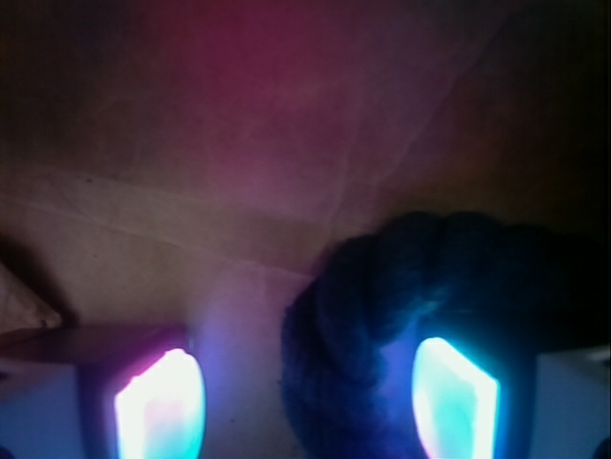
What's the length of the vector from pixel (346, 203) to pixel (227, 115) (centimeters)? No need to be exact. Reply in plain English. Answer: Straight-line distance, pixel (346, 203) to pixel (227, 115): 5cm.
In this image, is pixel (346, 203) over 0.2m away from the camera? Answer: No.
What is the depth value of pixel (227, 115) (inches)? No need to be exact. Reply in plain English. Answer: Pixel (227, 115) appears at a camera distance of 4in.
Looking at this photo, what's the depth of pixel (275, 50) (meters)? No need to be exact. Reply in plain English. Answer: Pixel (275, 50) lies at roughly 0.09m from the camera.
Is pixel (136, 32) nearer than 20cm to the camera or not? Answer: Yes.
